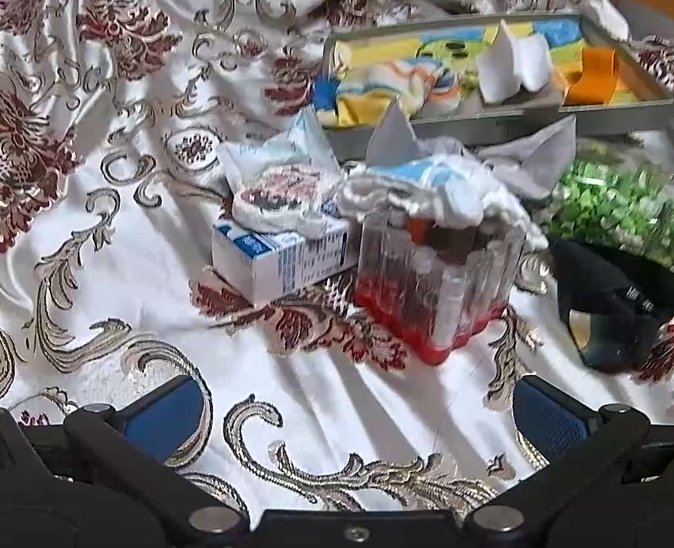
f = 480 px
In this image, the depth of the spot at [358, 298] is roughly 314 mm.
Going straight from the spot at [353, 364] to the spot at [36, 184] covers 299 mm.
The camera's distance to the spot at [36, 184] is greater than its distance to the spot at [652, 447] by 267 mm.
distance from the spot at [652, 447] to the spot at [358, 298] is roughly 242 mm
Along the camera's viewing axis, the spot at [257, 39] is 664 mm out.
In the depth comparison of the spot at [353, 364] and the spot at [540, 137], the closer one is the spot at [353, 364].
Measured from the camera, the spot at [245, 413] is 228 mm away.
